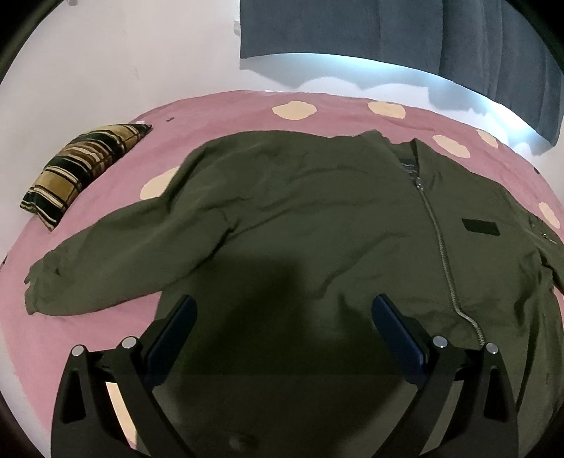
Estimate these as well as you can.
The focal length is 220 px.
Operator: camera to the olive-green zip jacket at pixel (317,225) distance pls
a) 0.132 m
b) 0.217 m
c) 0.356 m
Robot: b
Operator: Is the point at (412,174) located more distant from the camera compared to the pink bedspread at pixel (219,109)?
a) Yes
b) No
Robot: b
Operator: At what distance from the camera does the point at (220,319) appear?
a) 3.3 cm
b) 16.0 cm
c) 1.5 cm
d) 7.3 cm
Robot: b
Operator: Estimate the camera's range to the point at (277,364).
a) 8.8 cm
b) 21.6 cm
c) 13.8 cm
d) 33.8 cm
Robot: c
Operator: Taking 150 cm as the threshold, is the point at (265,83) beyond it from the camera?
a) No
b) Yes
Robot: a
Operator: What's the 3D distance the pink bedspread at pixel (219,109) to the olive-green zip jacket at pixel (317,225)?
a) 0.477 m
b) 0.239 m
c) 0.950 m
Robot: a
